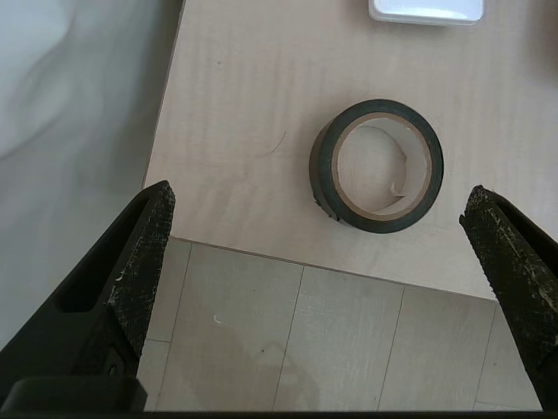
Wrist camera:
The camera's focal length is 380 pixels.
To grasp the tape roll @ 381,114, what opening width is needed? 5.8 cm
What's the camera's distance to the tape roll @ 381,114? 16.0 cm
